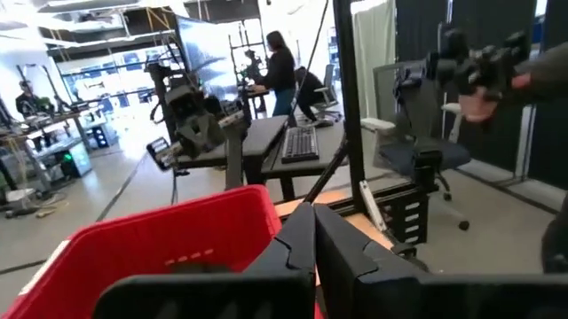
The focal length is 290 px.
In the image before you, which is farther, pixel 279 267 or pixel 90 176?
pixel 90 176

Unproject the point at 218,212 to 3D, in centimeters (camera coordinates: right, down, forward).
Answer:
(-16.2, 12.0, 69.0)

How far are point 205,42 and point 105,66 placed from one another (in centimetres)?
447.4

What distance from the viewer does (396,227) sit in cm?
91.2

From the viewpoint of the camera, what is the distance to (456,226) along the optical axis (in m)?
1.964

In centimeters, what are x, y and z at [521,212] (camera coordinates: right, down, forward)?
(164.9, 35.2, 199.1)

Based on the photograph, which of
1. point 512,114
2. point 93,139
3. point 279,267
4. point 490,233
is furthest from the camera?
point 93,139

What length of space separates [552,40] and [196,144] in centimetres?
244.8

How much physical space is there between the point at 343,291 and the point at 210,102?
596mm

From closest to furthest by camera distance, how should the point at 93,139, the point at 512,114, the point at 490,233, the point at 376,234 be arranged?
the point at 376,234
the point at 490,233
the point at 512,114
the point at 93,139

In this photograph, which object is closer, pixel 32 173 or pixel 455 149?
pixel 455 149

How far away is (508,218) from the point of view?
6.397 ft

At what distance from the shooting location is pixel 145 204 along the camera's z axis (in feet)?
9.811

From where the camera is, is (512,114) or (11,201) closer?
(512,114)

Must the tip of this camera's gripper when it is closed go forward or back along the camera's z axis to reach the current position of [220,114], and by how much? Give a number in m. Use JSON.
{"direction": "forward", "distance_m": 0.432}

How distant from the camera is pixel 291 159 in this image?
1.161 metres

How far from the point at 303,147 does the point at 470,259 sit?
125.4cm

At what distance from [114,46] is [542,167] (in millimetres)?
5847

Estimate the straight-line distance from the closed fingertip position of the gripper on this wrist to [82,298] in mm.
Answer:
682

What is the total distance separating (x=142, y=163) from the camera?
428.8cm

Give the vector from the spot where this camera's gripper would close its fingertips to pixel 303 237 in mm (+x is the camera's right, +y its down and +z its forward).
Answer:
(-5, 1, -34)

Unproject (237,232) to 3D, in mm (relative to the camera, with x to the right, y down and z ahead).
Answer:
(-122, 176, 715)

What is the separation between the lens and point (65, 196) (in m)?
3.543

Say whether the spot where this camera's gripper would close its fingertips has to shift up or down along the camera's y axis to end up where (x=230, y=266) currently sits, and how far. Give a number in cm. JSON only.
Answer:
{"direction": "down", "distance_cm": 24.4}

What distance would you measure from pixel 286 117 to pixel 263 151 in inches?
20.23

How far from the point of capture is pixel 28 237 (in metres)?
2.730

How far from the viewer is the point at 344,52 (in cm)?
71.8
